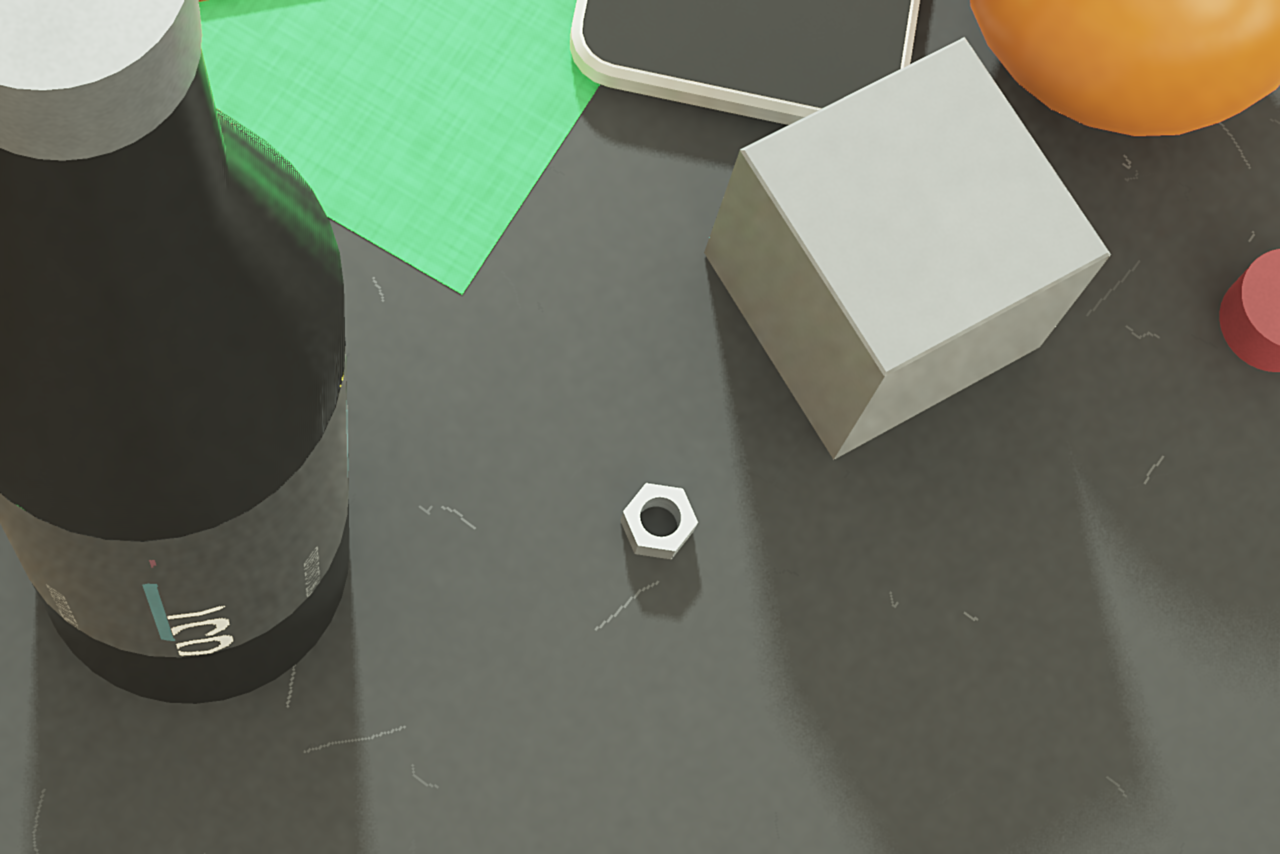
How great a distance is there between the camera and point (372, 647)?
46.2 cm

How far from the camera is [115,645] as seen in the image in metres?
0.415

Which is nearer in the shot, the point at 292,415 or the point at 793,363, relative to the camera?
the point at 292,415

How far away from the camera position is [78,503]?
1.083 ft

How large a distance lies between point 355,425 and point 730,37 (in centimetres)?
11.5

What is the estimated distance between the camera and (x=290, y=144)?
0.493 m

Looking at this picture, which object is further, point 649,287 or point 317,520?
point 649,287

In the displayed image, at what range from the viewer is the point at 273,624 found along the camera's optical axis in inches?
16.50

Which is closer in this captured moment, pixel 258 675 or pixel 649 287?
pixel 258 675

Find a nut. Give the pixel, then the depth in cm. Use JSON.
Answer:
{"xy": [668, 502], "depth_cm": 47.3}

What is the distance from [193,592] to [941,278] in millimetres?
153

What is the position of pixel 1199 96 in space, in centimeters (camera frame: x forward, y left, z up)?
(47.2, -11.1, 6.5)

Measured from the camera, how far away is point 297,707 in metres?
0.457

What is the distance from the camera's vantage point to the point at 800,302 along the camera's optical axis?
0.458 m

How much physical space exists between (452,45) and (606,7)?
3.4 centimetres

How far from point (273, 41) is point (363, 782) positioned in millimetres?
158

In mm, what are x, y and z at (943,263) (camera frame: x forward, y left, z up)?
(445, -57, 31)

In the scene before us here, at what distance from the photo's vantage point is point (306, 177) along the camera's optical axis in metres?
0.491
